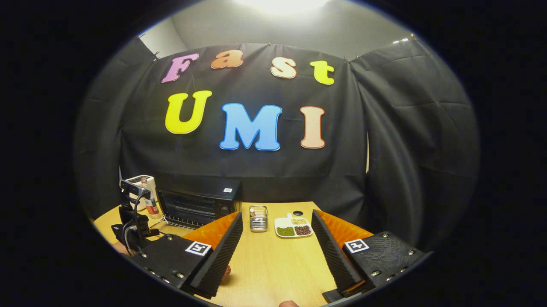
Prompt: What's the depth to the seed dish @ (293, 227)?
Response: Approx. 47.9 cm

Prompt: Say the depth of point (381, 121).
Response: Approx. 68.4 cm

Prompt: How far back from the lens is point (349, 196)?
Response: Approx. 79.5 cm

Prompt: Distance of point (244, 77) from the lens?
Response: Approx. 71.5 cm

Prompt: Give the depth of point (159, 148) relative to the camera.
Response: Approx. 65.5 cm

